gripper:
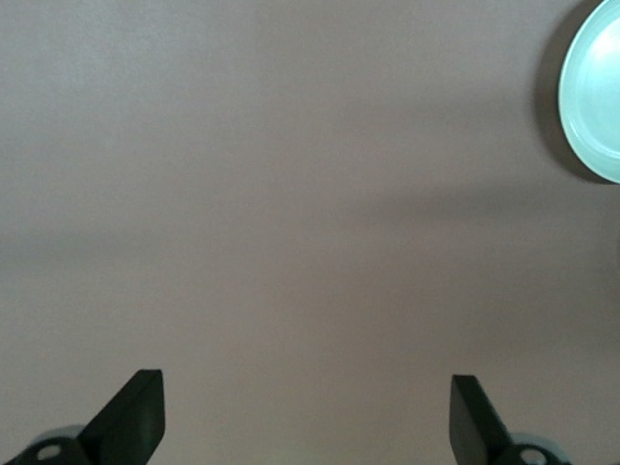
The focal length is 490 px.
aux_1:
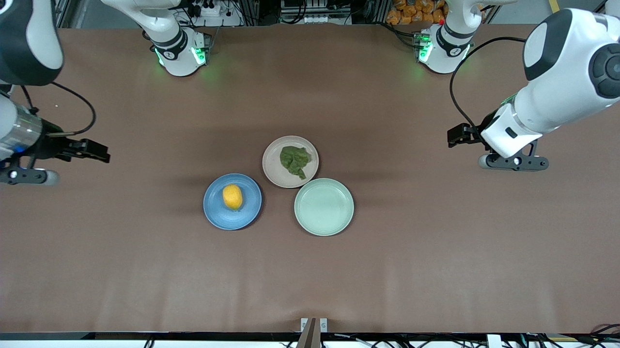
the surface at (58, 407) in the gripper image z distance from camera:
56.3 centimeters.
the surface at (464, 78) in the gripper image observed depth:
45.3 centimeters.
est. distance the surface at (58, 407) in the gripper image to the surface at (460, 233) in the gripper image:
48.3 centimeters.
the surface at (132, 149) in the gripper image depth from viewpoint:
47.1 centimeters.
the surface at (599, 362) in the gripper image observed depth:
56.1 centimeters.
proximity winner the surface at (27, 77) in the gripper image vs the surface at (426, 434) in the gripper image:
The surface at (27, 77) in the gripper image.
